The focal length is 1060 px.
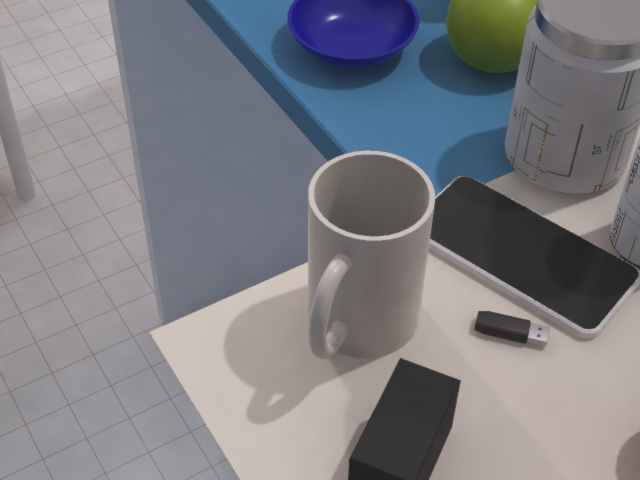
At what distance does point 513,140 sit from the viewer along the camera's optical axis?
728 millimetres

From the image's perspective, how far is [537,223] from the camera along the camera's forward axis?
0.70m

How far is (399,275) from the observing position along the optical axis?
58.3cm

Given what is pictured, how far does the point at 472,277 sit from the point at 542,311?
51 mm

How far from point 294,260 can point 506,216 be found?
0.86 meters

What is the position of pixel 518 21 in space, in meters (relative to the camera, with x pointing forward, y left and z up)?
(0.765, -0.144, 0.158)

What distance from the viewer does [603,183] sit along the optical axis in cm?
72.0

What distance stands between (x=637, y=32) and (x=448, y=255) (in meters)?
0.18

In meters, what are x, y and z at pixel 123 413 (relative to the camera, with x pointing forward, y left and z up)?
(1.383, 0.257, -0.227)

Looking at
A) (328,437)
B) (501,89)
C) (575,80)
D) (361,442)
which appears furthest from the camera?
(501,89)

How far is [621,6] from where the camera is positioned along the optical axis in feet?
2.15

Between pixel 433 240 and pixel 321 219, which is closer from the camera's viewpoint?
pixel 321 219

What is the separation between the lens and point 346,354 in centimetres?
63.4

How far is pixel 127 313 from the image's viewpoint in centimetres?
149.6

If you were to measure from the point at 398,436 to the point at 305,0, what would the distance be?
0.42 m

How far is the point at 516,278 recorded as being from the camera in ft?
2.19

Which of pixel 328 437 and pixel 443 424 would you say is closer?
pixel 443 424
